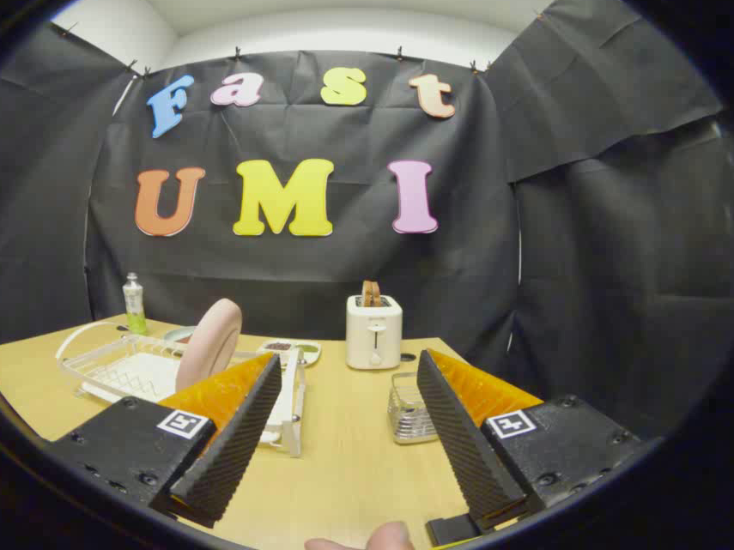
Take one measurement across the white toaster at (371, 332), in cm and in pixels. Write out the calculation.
Actual size ≈ 11.7 cm
Edges: (346, 332), (401, 332)
Apparent size = 401 - 346 = 55 px
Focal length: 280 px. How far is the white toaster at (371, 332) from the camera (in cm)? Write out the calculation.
Distance from the camera = focal length * actual size / apparent size = 280 * 11.7 / 55 = 59.6 cm
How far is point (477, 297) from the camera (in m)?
0.919
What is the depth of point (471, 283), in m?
0.924
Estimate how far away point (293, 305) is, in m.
0.873
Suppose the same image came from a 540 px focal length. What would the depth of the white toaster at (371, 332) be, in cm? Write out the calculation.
Distance from the camera = focal length * actual size / apparent size = 540 * 11.7 / 55 = 114.9 cm
